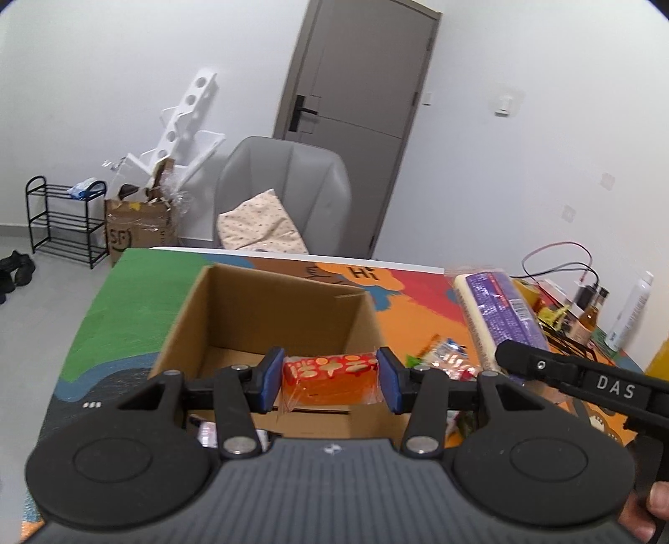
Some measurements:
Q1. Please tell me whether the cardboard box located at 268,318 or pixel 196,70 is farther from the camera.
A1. pixel 196,70

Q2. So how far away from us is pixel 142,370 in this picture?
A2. 26.2 cm

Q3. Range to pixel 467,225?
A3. 139.9 cm

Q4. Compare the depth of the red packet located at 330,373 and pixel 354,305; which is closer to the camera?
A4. the red packet located at 330,373

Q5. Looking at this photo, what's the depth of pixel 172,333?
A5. 18.5 cm

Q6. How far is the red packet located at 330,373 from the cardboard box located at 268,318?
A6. 18.5 cm

